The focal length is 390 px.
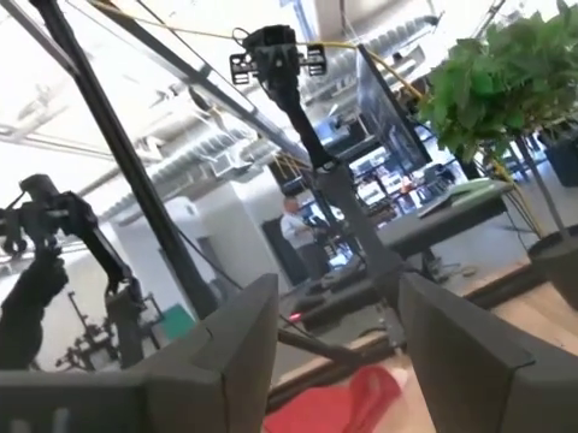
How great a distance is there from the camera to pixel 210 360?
0.06 meters

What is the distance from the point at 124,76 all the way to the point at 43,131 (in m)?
0.89

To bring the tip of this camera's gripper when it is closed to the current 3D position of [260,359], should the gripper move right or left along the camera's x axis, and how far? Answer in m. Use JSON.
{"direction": "left", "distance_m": 0.021}

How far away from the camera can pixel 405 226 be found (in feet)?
3.98

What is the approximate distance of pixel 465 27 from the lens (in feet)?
15.30

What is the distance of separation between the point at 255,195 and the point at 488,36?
4.80 meters

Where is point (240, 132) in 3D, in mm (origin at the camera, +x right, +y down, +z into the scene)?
(-645, -1113, 5250)

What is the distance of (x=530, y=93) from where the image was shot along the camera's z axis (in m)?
0.46

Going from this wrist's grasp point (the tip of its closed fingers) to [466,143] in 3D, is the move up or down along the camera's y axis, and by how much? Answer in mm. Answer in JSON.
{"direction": "up", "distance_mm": 121}

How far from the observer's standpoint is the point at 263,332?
81 millimetres

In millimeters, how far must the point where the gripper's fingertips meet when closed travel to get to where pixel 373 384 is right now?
580

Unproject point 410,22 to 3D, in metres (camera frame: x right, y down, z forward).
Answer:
(1.499, -2.407, 4.759)

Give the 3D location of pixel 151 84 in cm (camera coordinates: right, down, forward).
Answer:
(-137.6, -131.9, 397.1)

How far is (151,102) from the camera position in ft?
13.79

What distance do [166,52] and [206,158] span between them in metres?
2.89

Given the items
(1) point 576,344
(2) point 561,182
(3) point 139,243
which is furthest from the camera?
(3) point 139,243

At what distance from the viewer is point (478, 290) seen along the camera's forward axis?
770mm

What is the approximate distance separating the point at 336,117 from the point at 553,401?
16.755 feet

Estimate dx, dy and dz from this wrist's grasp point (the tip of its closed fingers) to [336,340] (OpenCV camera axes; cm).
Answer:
(11.3, 31.7, 93.7)

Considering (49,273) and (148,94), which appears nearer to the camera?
(49,273)

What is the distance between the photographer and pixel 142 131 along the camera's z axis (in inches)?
178.99

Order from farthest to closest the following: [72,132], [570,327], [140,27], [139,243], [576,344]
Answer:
[139,243]
[72,132]
[140,27]
[570,327]
[576,344]

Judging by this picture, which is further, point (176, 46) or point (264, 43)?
point (176, 46)

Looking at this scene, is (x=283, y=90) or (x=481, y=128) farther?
(x=283, y=90)

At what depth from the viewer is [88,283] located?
5048 mm

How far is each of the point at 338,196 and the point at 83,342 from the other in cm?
515.4

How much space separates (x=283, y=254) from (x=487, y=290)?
13.738ft
